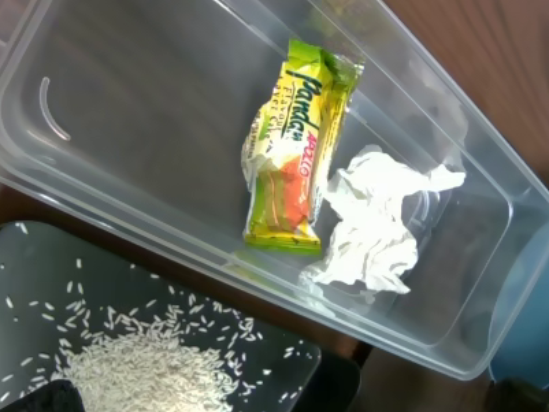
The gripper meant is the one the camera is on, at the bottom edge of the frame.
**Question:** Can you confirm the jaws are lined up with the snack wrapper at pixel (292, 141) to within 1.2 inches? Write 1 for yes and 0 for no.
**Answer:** 1

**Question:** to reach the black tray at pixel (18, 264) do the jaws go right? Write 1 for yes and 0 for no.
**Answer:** 0

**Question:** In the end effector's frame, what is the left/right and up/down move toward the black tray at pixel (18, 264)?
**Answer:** left 5.5 inches and down 1.6 inches

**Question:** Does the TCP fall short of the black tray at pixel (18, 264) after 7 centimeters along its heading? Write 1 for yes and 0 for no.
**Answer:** 1

